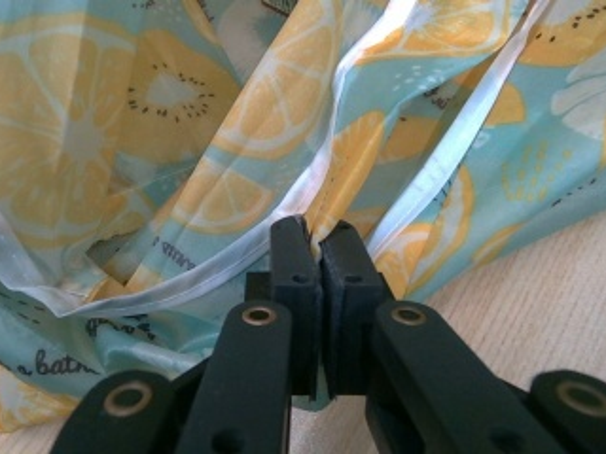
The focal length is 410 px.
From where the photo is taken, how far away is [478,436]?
4.8cm

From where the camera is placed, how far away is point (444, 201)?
0.323 ft

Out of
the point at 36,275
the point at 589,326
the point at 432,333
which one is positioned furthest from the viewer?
the point at 589,326

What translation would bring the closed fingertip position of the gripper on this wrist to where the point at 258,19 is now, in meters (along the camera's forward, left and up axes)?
(0.050, 0.018, 0.091)

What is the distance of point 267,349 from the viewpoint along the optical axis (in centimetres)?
6.3

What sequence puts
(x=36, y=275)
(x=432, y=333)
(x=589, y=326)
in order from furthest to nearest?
(x=589, y=326) → (x=36, y=275) → (x=432, y=333)

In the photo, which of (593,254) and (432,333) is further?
(593,254)

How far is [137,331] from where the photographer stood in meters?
0.097

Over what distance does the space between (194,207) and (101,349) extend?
41 mm

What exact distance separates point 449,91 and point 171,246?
0.078m

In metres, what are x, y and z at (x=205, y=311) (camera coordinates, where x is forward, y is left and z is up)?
(0.098, 0.024, -0.020)

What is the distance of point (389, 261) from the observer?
0.098 m

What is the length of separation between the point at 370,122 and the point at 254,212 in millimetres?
34

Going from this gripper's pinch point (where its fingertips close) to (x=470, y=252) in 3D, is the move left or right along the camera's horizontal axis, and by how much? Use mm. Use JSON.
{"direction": "right", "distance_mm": 39}

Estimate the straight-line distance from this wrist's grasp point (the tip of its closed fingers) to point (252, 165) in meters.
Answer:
0.030

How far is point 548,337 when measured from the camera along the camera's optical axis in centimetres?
11.2

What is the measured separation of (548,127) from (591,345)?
5.6 cm

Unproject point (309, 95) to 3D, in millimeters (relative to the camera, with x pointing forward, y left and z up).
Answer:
(111, -1, 35)

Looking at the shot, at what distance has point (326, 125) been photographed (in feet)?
0.327

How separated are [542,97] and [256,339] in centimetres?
8.9

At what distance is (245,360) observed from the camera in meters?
0.060

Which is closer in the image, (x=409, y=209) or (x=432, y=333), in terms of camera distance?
(x=432, y=333)

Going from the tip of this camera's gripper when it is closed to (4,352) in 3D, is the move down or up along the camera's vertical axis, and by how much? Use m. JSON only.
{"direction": "down", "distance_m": 0.020}

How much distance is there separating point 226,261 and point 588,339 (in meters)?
0.093

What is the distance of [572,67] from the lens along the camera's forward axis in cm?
11.7

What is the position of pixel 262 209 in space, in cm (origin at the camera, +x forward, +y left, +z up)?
(9.9, 1.0, 0.4)

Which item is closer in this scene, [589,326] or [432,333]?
[432,333]
